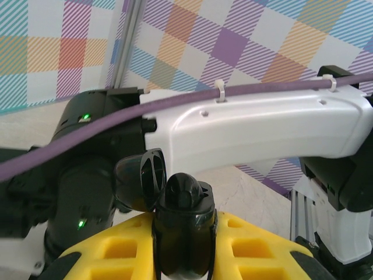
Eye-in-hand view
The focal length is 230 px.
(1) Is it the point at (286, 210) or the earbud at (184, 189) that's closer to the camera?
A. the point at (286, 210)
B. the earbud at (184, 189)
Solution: B
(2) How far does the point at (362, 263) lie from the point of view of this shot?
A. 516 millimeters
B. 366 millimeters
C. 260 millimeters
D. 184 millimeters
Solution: B
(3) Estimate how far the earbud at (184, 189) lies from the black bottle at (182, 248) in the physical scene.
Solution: 17 millimeters.
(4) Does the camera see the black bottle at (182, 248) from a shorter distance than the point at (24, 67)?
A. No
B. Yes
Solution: B
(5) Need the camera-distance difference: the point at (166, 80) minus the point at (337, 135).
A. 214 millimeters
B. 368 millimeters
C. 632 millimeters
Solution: C
